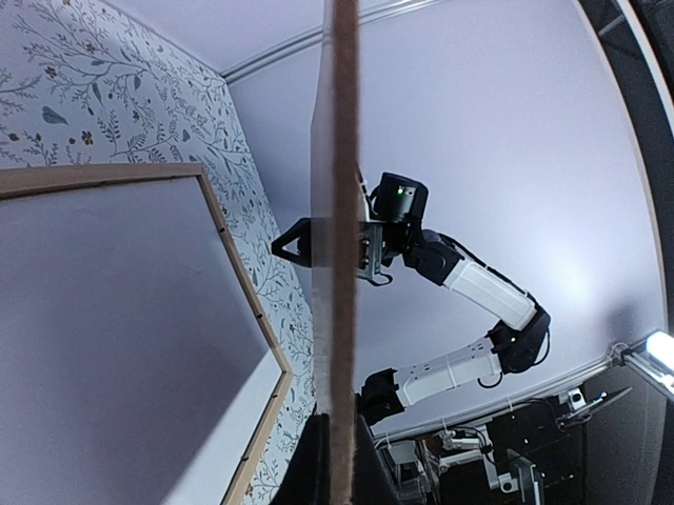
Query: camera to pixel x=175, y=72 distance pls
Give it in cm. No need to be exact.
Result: Roughly 51 cm from the viewpoint.
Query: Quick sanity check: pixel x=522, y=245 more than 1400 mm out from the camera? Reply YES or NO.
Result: NO.
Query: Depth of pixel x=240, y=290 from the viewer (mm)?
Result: Approximately 484 mm.
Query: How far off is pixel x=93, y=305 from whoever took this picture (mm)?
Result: About 244 mm from the camera.
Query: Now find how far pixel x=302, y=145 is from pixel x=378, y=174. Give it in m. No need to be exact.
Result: It comes to 0.18 m.
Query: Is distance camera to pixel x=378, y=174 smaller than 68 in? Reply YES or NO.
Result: YES.
